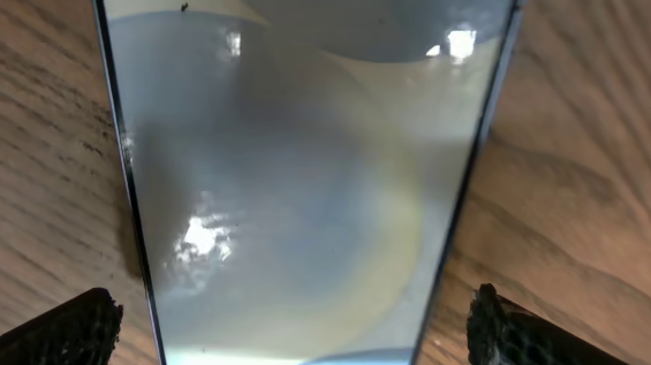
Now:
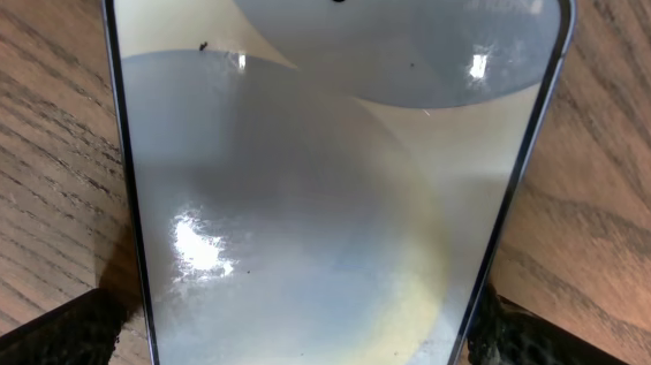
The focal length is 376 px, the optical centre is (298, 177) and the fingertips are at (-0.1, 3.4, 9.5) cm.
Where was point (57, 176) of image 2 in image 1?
[52, 140]
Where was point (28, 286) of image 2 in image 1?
[30, 248]
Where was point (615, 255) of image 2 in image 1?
[580, 203]
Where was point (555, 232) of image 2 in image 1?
[524, 183]
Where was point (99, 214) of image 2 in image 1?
[95, 176]
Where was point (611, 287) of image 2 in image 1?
[576, 234]
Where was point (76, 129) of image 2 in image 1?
[68, 94]
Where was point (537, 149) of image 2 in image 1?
[503, 103]
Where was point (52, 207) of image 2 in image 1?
[50, 171]
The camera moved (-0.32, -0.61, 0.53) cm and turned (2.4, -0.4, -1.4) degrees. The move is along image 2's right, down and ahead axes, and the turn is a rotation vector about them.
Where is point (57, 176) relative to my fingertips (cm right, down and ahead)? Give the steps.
Same point in image 1: (52, 140)
Lens distortion: small
Without the rotation = (52, 140) rotated by (-2.4, 0.4, 1.4) degrees = (57, 150)
Parallax in y = 150 - 176 = -26 px
Pixels from centre = 150 - 177 = -27 px
Depth = (focal length * move down - pixels from centre * move ahead) / parallax = (376 * (-0.61) - (-27) * 0.53) / (-26) = (-229.36 - (-14.31)) / (-26) = -215.05 / (-26) = 8.3 cm
Right of the camera = (x - centre x) * depth / focal length = (57 - 298) * 8.3 / 376 = -5.3 cm
Down from the camera = (y - centre y) * depth / focal length = (176 - 177) * 8.3 / 376 = 0.0 cm
From the fingertips = (right, down, depth) - fingertips = (-5.3, 0.0, 8.3) - (-0.1, 3.4, 9.5) = (-5.2, -3.4, -1.2) cm
If I closed now, would that point be between the fingertips? no
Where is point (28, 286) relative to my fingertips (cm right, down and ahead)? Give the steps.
Same point in image 1: (30, 248)
Lens distortion: small
Without the rotation = (30, 248) rotated by (-2.4, 0.4, 1.4) degrees = (30, 257)
Parallax in y = 257 - 286 = -29 px
Pixels from centre = 257 - 177 = 80 px
Depth = (focal length * move down - pixels from centre * move ahead) / parallax = (376 * (-0.61) - 80 * 0.53) / (-29) = (-229.36 - 42.4) / (-29) = -271.76 / (-29) = 9.4 cm
Right of the camera = (x - centre x) * depth / focal length = (28 - 298) * 9.4 / 376 = -6.8 cm
Down from the camera = (y - centre y) * depth / focal length = (286 - 177) * 9.4 / 376 = 2.7 cm
From the fingertips = (right, down, depth) - fingertips = (-6.8, 2.7, 9.4) - (-0.1, 3.4, 9.5) = (-6.7, -0.7, -0.1) cm
If I closed now, would that point be between the fingertips? no
